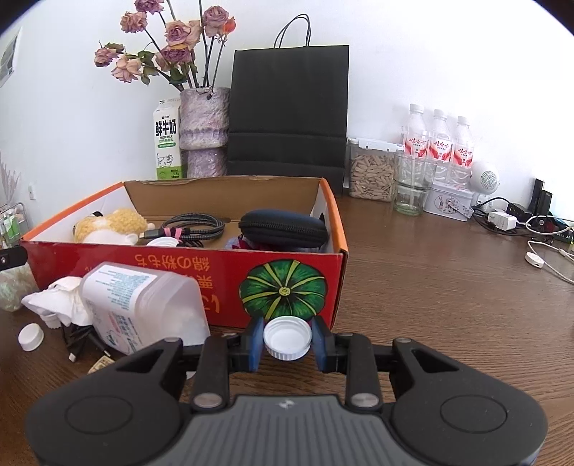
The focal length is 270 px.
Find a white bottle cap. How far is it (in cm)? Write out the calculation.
Location: (287, 338)
Endpoints: (287, 315), (287, 361)
Size in the image = 361 - 315 = 46 px
Actual size ≈ 2.4 cm
Distance from the camera = focal length · actual size / size in the image = 270 · 2.4 / 46 = 14.1 cm
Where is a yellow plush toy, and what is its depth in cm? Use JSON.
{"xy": [111, 225], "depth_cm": 26.2}
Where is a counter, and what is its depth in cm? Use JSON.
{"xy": [448, 293], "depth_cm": 25.1}
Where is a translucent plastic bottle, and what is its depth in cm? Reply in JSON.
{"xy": [140, 308], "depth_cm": 12.7}
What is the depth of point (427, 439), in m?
0.04
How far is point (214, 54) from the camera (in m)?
0.48
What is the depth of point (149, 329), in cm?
13.1
